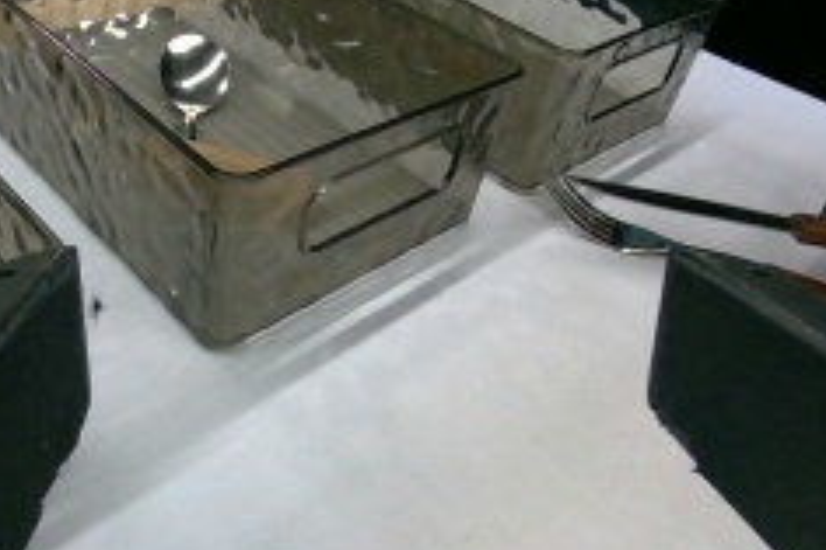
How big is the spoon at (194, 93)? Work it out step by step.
True span: about 5.3 cm
Opposite edges: (194, 33), (194, 134)
Apparent span = 134 - 33 = 101 px
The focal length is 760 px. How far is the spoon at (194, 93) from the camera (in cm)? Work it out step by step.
Distance from the camera = focal length * true span / apparent span = 760 * 5.3 / 101 = 39.9 cm
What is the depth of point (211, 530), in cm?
21.8
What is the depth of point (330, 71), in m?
0.393
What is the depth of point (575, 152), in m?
0.387
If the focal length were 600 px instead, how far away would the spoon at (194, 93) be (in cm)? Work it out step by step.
Distance from the camera = focal length * true span / apparent span = 600 * 5.3 / 101 = 31.5 cm
